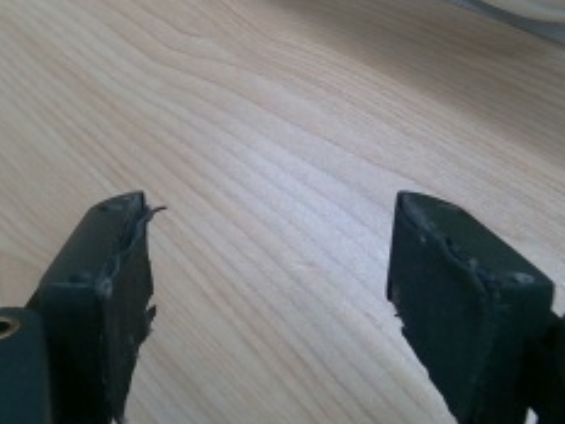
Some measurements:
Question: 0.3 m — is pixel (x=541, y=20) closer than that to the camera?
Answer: Yep

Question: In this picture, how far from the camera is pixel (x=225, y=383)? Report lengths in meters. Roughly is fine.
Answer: 0.17 m

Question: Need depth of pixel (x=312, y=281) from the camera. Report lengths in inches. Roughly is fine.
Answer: 7 in

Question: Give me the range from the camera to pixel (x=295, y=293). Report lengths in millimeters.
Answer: 175 mm

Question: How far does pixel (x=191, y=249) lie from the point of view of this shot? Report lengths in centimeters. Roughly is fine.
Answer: 19 cm

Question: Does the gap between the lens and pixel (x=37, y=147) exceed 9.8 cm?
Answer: Yep

